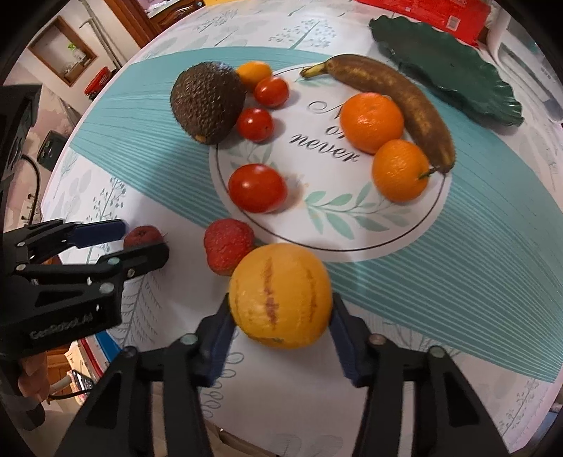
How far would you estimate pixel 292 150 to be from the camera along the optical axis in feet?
0.492

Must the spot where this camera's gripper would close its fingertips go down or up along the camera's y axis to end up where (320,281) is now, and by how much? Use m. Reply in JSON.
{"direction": "up", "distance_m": 0.019}

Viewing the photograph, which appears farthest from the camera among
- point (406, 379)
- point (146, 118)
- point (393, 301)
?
point (146, 118)

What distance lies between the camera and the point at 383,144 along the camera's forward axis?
0.117 metres

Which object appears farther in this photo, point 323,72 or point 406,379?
point 323,72

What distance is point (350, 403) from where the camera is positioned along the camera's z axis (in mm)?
112

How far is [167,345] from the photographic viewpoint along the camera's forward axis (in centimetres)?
13.7

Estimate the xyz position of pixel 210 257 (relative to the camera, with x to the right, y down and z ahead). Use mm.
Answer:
(-41, 9, 119)

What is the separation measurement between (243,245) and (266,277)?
0.113ft

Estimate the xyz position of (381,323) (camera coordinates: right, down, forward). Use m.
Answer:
(0.063, 0.053, 0.120)

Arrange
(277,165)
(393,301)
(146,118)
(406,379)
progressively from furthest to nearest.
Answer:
(146,118), (277,165), (393,301), (406,379)

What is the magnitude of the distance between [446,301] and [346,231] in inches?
3.59

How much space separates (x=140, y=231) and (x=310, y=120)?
0.512ft

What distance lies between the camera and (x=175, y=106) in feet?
0.412

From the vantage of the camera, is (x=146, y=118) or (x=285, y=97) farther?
(x=146, y=118)

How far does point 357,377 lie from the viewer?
0.063 m

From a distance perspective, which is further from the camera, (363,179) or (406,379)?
(363,179)

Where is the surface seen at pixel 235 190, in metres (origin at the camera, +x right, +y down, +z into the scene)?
(-0.029, -0.031, 0.127)

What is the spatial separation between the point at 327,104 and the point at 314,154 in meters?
0.057

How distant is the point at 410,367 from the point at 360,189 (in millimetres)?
113

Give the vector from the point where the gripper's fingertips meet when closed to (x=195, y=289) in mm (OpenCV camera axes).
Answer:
(-63, -3, 12)

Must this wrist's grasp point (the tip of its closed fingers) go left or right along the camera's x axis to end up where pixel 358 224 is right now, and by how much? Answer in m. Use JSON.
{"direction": "right", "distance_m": 0.048}

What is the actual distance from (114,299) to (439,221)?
0.200 m

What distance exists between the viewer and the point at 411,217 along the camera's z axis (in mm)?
129

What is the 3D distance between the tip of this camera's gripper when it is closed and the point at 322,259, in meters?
0.035

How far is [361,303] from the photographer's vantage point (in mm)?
125

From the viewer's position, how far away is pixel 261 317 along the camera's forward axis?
0.086 meters
